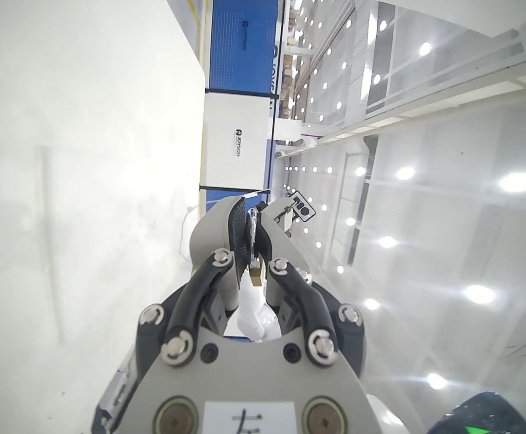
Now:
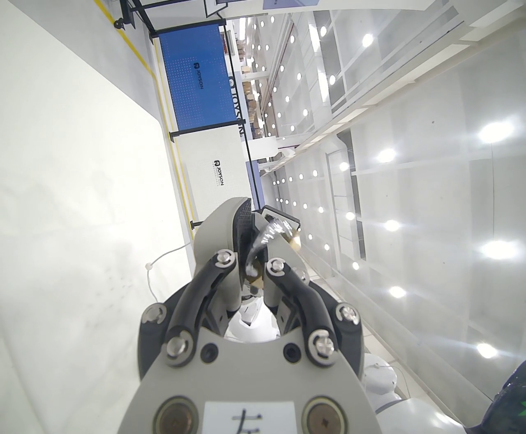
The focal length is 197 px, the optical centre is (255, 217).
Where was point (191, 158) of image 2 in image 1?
[213, 120]
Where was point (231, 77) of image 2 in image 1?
[277, 46]
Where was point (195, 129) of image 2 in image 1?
[227, 91]
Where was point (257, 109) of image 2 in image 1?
[291, 88]
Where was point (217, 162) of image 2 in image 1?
[239, 131]
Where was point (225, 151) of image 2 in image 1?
[249, 122]
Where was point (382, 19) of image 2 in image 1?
[446, 32]
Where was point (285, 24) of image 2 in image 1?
[346, 6]
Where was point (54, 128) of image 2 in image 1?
[123, 54]
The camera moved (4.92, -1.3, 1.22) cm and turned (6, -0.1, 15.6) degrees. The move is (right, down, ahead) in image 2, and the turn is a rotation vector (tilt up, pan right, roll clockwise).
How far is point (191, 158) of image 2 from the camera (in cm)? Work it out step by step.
Same point in image 1: (213, 120)
Lens distortion: small
Corrected for the turn = (213, 120) rotated by (-6, 0.1, -15.6) degrees = (194, 158)
Shift in x = 194 - 191 = 3 px, too small to triangulate
Depth ≈ 296.7 cm
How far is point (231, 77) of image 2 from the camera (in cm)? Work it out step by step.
Same point in image 1: (277, 46)
Lens distortion: too large to triangulate
Depth ≈ 289.4 cm
